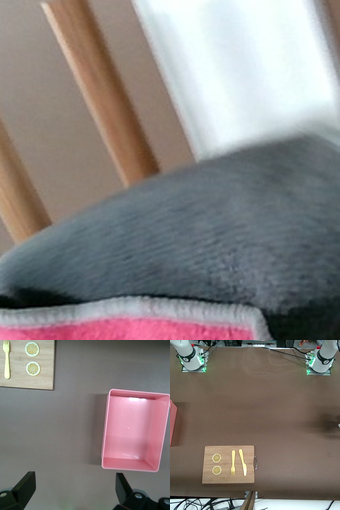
Q: Say the depth of the white tray seen at column 242, row 40.
[1] 62.1 centimetres
[2] 21.1 centimetres
[3] 30.2 centimetres
[4] 43.3 centimetres
A: [3]
Q: Say the depth of the cloth seen at column 277, row 294.
[1] 14.2 centimetres
[2] 24.6 centimetres
A: [1]
Q: Say the depth of pixel column 18, row 8.
[1] 88.3 centimetres
[2] 42.3 centimetres
[3] 9.7 centimetres
[4] 20.2 centimetres
A: [2]
Q: Say the depth of pixel column 62, row 88.
[1] 30.3 centimetres
[2] 21.2 centimetres
[3] 43.2 centimetres
[4] 14.8 centimetres
A: [3]
Q: Say the depth of pixel column 134, row 7.
[1] 3.9 centimetres
[2] 8.1 centimetres
[3] 34.8 centimetres
[4] 16.8 centimetres
A: [3]
